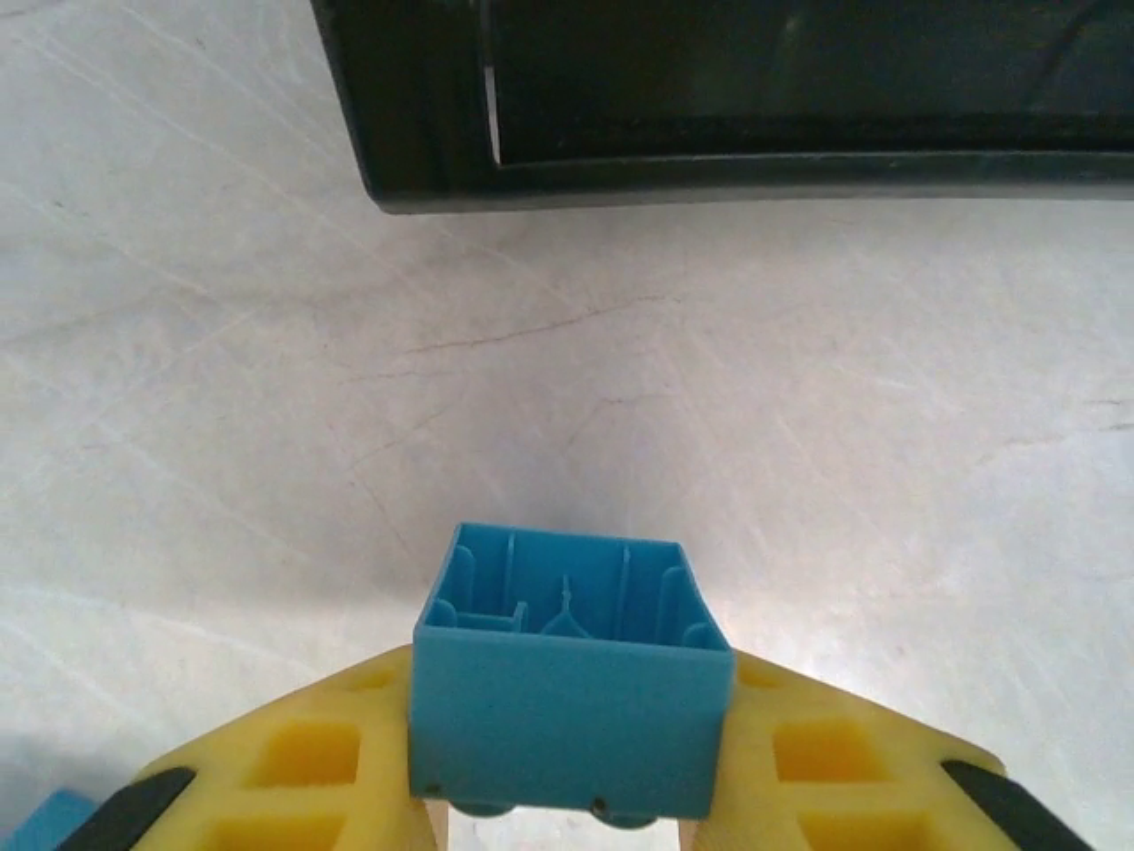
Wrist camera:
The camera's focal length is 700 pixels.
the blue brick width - 0.032 m
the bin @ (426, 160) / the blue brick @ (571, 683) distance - 0.057 m
